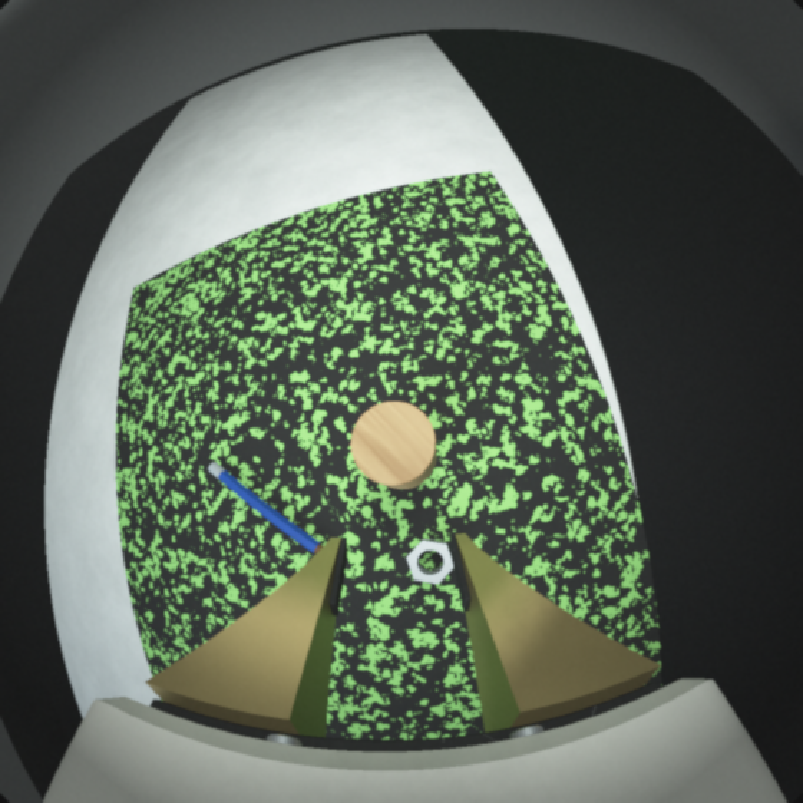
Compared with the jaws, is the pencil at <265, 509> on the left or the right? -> left
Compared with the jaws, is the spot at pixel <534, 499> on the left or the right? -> right
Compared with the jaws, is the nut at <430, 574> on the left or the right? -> right
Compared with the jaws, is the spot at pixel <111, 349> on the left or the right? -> left
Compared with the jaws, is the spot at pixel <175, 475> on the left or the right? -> left
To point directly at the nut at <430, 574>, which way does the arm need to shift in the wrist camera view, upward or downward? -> down
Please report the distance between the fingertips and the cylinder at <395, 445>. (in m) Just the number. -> 0.08
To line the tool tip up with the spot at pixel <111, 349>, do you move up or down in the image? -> up
